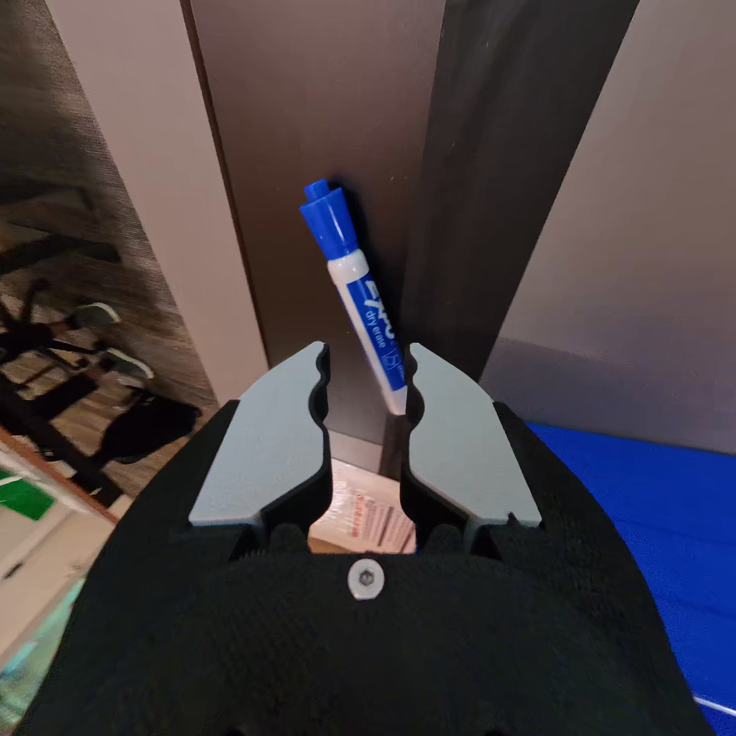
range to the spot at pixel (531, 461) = 0.075 metres
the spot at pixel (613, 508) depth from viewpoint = 0.121 metres
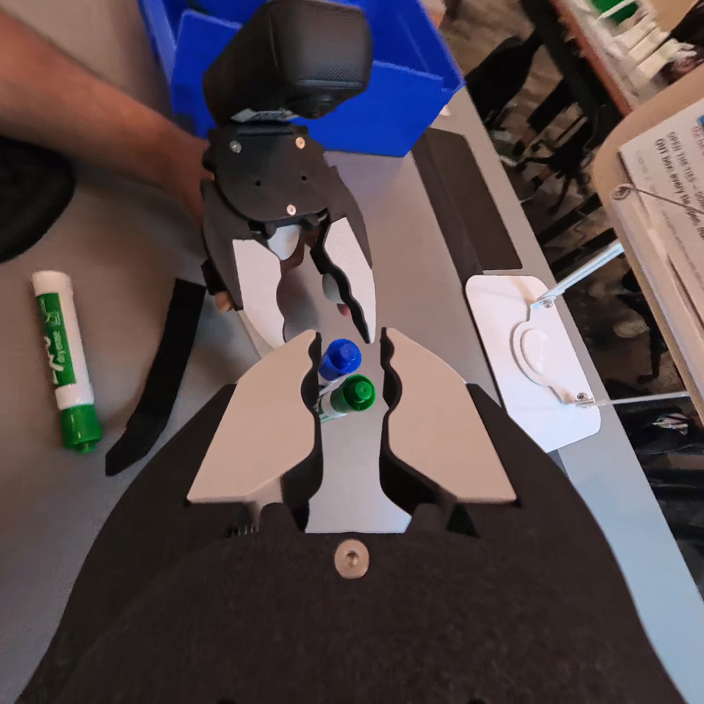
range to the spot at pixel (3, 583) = 0.158 metres
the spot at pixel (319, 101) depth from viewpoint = 0.122 metres
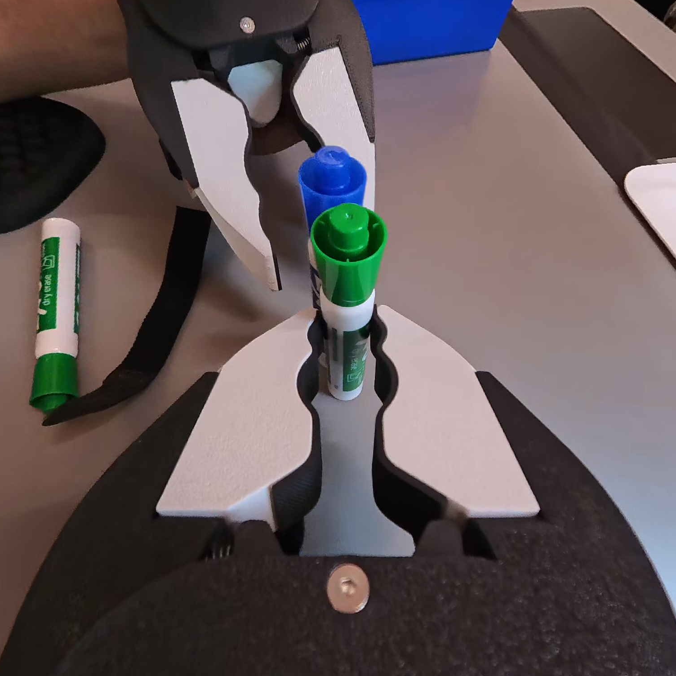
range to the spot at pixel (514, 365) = 0.198 metres
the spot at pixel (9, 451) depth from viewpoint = 0.177 metres
